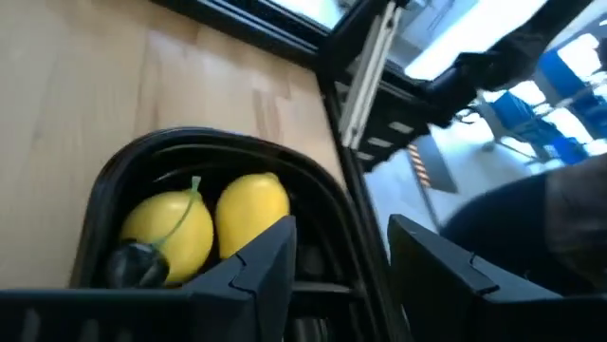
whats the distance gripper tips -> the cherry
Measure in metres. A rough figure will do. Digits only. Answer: 0.08
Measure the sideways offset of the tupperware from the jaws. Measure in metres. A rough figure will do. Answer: 0.09 to the left
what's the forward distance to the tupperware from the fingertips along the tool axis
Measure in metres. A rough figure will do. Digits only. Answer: 0.03
